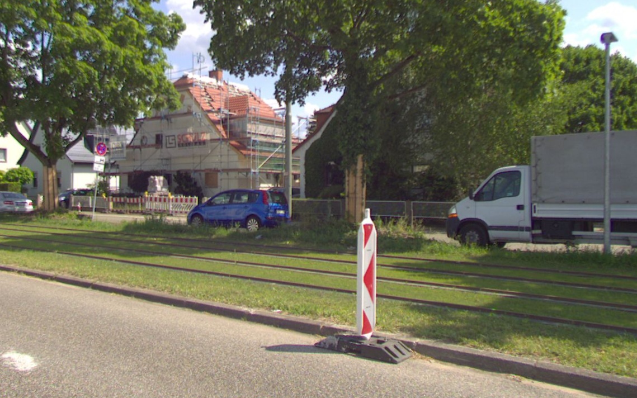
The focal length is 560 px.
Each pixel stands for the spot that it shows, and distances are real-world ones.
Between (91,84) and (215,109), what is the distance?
1831cm

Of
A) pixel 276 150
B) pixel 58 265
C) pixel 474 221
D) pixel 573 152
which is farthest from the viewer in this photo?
pixel 276 150

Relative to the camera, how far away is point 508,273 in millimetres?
10874

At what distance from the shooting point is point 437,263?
12142 millimetres

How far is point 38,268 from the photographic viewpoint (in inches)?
369

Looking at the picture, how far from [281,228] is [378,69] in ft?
20.1

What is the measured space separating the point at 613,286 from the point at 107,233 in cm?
1487

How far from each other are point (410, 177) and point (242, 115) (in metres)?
17.3

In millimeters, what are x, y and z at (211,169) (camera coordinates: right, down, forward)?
(-7413, -1972, 38033)

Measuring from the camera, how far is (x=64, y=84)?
22.9 meters

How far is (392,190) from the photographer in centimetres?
2598

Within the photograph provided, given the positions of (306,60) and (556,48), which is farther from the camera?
(306,60)

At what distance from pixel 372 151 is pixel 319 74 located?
5684 millimetres

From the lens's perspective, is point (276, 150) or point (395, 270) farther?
point (276, 150)

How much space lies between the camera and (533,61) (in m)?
14.6

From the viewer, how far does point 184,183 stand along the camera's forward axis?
122 ft

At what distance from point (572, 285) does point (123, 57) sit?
745 inches

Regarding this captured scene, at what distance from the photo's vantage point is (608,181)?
1353cm

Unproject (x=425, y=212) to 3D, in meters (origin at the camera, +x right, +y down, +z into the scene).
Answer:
(4.46, 0.55, 25.06)

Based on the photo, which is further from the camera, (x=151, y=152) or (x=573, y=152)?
(x=151, y=152)

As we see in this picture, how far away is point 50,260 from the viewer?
36.3 ft

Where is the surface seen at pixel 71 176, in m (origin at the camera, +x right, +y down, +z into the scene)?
(-21.89, -1.89, 46.88)

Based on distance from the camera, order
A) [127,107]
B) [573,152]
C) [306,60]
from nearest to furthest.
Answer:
1. [573,152]
2. [306,60]
3. [127,107]
